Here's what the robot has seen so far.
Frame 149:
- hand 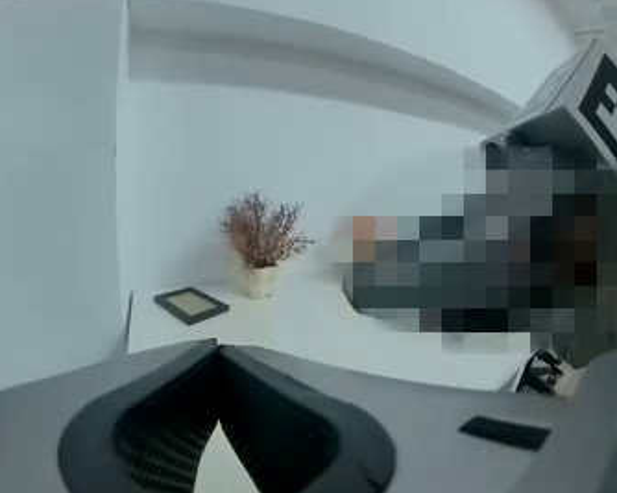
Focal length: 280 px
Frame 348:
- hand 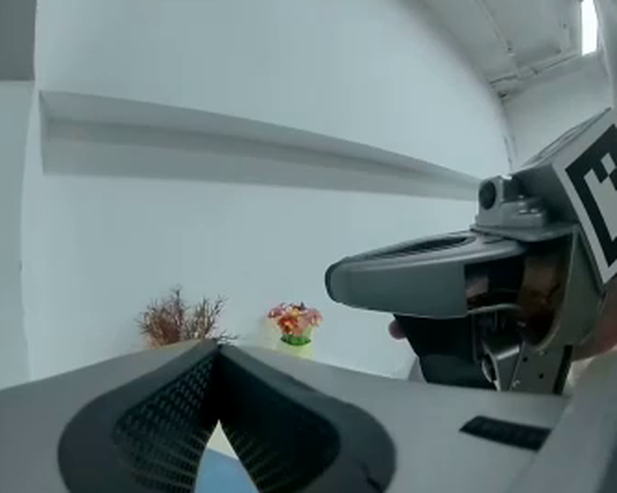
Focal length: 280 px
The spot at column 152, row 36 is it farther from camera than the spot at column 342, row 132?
no
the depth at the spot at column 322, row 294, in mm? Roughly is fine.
approximately 1097 mm
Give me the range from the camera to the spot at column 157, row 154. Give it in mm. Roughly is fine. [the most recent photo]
approximately 645 mm
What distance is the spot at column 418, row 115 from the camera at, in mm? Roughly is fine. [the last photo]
approximately 1491 mm
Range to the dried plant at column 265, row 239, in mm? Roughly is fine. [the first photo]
approximately 660 mm
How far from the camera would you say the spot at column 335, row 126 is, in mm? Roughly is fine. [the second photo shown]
approximately 945 mm
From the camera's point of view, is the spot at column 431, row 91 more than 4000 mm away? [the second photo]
no
